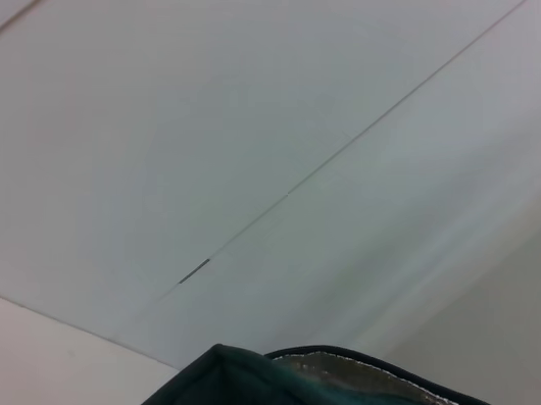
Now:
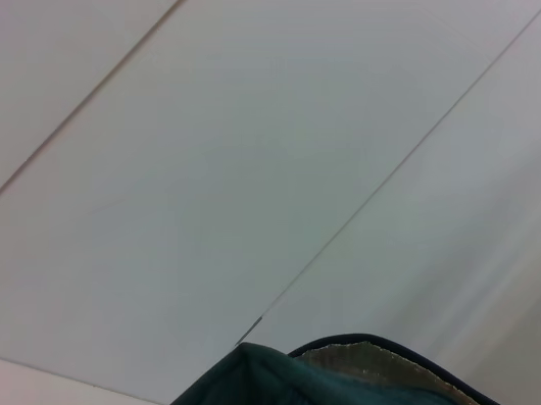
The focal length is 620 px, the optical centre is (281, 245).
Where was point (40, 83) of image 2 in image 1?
out of view
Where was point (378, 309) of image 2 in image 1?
[327, 266]
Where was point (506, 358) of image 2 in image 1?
[440, 329]
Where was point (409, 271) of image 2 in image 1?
[364, 233]
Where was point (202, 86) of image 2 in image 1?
out of view
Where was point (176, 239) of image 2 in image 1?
[128, 164]
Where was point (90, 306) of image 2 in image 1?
[24, 222]
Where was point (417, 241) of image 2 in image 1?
[377, 203]
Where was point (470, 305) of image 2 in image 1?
[415, 274]
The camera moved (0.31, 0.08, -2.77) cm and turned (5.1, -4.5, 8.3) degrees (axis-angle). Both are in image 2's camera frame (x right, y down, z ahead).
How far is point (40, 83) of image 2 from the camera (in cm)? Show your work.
Match in image 1: out of view, so can't triangulate
Depth by eye ≈ 37.1 cm
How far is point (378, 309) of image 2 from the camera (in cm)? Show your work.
Match in image 1: (327, 266)
Lens distortion: small
Without the rotation = (327, 266) rotated by (-5.1, 4.5, -8.3) degrees = (383, 311)
Disparity in x = 383 − 378 = 5 px, too small to triangulate
Depth by eye ≈ 89.5 cm
